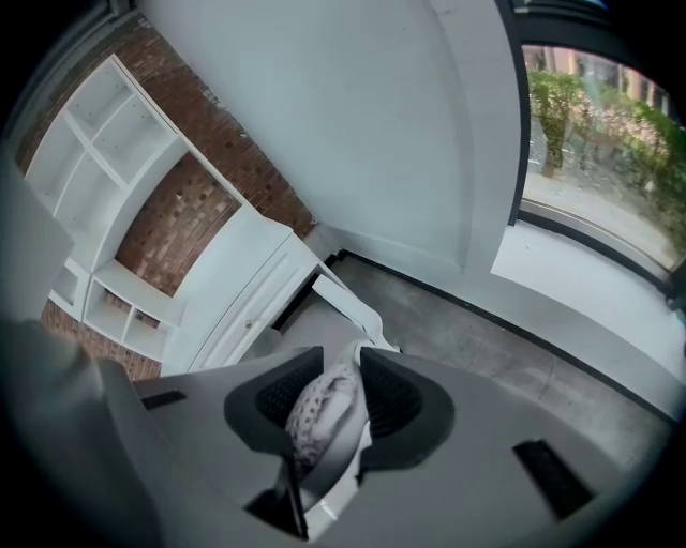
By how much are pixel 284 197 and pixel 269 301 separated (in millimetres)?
777

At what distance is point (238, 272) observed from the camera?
45.8 centimetres

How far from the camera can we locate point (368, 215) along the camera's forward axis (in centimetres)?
68.6

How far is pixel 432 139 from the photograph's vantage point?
25.8cm

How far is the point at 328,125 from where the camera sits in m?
0.39

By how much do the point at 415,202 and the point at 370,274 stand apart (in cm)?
71.6

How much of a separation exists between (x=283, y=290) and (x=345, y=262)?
850mm

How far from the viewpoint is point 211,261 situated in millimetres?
701

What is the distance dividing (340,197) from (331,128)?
0.33 metres

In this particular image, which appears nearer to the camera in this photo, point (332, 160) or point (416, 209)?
point (416, 209)

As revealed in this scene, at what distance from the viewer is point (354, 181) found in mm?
551

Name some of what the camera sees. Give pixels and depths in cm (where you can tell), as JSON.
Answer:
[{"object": "desk", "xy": [241, 273], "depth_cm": 44.3}, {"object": "window", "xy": [600, 138]}]

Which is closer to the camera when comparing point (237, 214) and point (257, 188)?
point (237, 214)

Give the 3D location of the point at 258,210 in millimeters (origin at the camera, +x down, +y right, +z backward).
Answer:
(-377, -530, -904)

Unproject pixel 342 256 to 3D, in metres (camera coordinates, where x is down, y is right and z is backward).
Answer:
(-0.123, -0.017, -1.341)

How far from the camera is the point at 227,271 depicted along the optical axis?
0.52 m

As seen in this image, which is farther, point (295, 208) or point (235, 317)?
point (295, 208)

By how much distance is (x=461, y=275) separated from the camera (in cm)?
55.6
